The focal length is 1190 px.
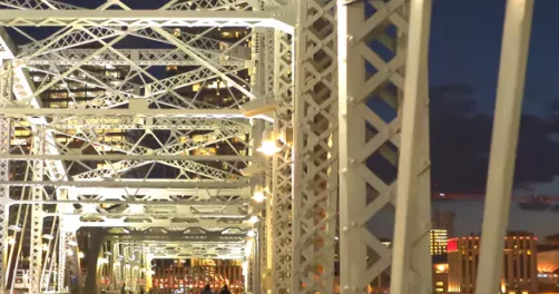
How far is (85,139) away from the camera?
61.6 metres

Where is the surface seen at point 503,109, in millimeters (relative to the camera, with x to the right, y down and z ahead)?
(867, -144, 4628)

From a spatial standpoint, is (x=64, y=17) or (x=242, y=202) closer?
(x=64, y=17)

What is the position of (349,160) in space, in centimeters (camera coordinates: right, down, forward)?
(57, 11, 986)

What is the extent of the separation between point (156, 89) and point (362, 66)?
144 feet

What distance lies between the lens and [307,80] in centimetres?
1893

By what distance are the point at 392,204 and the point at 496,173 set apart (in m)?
5.91

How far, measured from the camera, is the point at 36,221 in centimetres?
6766

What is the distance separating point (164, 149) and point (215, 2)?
26607 mm

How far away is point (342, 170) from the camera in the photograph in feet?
32.7

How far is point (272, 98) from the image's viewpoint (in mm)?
30570

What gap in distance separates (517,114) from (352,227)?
5425mm

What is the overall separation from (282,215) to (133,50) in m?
23.8

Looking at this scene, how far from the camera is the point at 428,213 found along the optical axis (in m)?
9.06

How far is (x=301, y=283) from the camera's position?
2025 cm

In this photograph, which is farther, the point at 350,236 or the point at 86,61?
the point at 86,61

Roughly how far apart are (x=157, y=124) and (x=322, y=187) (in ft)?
94.3

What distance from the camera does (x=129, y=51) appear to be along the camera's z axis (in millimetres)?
49400

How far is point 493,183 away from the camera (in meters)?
4.89

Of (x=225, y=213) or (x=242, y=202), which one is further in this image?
(x=225, y=213)

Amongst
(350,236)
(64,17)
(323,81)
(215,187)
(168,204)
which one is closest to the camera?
(350,236)

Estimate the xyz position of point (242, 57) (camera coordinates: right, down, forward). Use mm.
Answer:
(-1539, -3697, 49089)

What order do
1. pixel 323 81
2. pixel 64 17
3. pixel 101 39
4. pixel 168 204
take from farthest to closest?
pixel 168 204, pixel 101 39, pixel 64 17, pixel 323 81
